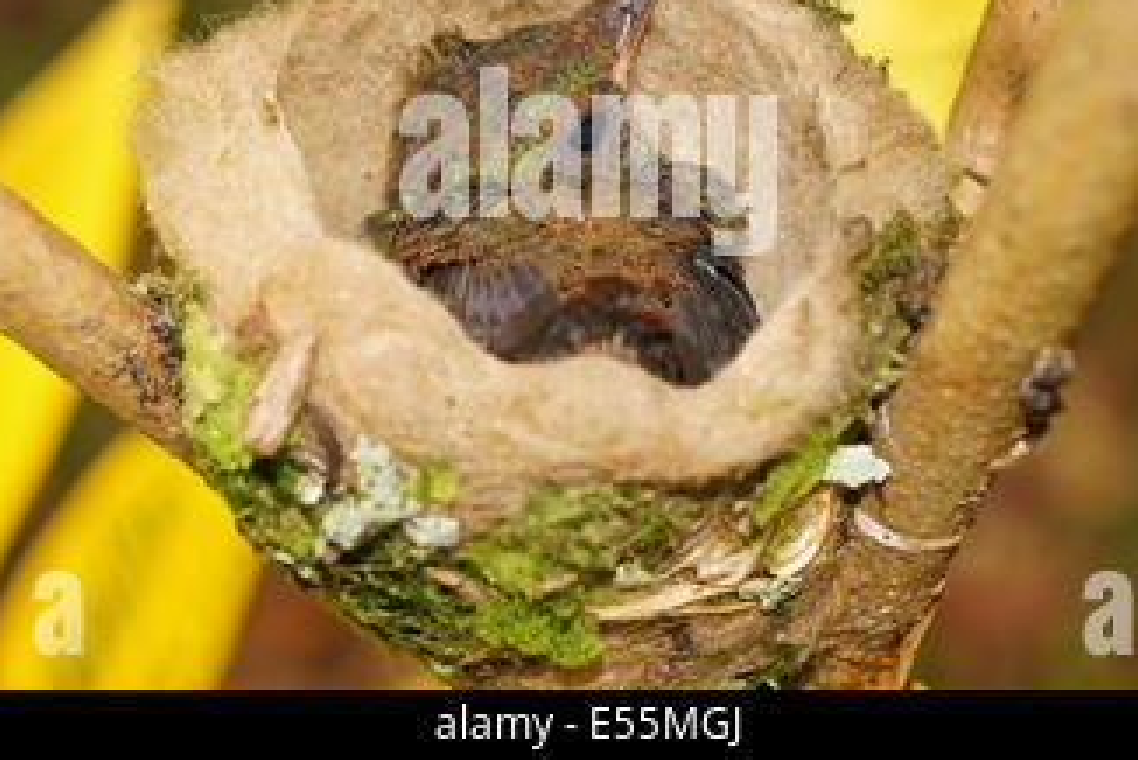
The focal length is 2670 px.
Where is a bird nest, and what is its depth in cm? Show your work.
Location: (484, 432)
Edges: (253, 12), (821, 607)
Apparent span = sqrt((821 - 253)^2 + (607 - 12)^2) = 823 px
Real span ≈ 4.5 cm
Distance = focal length * real span / apparent span = 2670 * 4.5 / 823 = 14.6 cm
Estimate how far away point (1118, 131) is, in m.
0.110
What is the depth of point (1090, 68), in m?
0.109
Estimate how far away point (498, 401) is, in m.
0.146
